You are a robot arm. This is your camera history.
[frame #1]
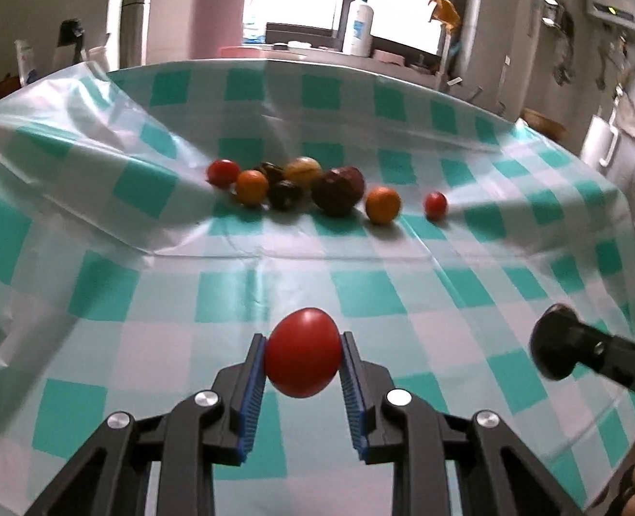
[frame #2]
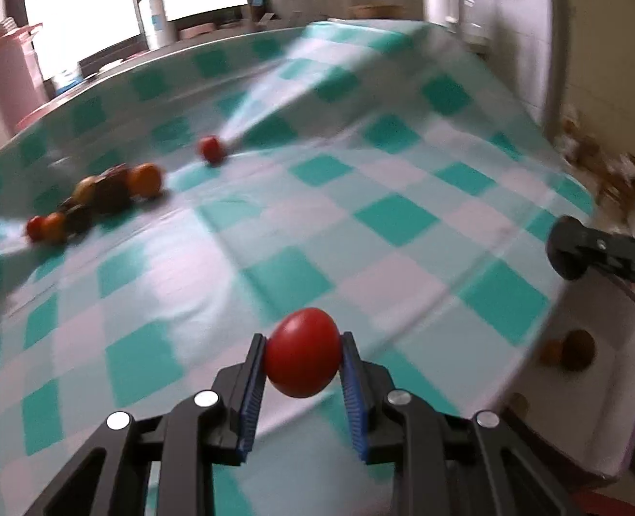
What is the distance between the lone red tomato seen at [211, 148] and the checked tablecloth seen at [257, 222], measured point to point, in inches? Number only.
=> 6.8
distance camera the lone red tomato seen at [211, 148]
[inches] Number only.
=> 14.1
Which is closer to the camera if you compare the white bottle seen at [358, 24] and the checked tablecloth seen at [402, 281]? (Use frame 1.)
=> checked tablecloth
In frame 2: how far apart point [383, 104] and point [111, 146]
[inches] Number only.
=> 15.6
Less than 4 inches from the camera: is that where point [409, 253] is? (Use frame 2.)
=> nope
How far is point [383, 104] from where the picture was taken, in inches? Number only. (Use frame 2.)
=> 13.9
